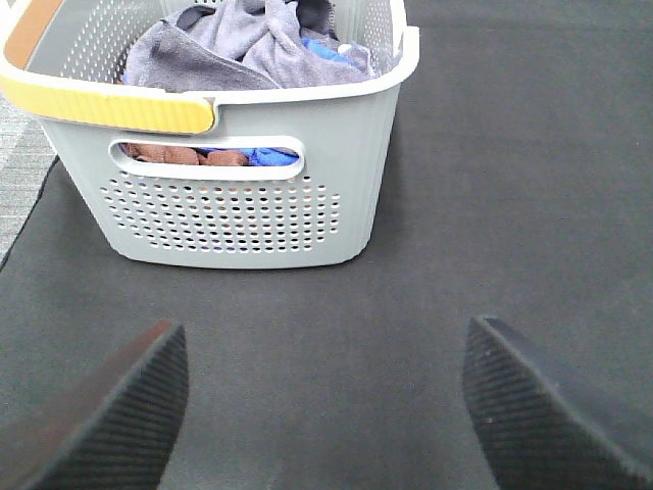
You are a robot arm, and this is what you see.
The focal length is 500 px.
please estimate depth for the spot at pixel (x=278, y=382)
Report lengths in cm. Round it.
approx. 37 centimeters
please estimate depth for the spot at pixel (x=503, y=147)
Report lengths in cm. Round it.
approx. 54 centimeters
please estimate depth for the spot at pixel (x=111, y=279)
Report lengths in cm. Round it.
approx. 42 centimeters
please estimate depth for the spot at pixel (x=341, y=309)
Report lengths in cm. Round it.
approx. 41 centimeters
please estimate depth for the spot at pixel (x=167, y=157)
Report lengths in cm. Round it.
approx. 43 centimeters
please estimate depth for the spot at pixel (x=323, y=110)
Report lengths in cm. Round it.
approx. 29 centimeters
